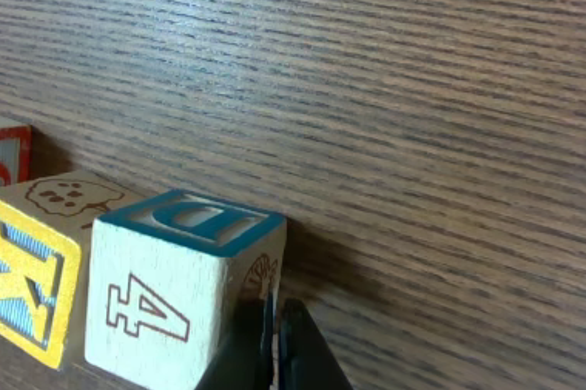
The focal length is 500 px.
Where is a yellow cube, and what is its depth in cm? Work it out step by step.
Location: (34, 219)
Edge pixels: (6, 338), (70, 172)
Apparent size = √((70 − 6)² + (338 − 172)²) = 178 px
True size ≈ 3.9 cm
Depth = focal length × true size ÷ apparent size = 500 × 3.9 ÷ 178 = 11.0 cm
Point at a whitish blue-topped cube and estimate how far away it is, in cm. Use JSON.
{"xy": [188, 247], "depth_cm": 8.5}
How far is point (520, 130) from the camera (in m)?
0.091
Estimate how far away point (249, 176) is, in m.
0.113
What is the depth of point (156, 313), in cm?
8.6
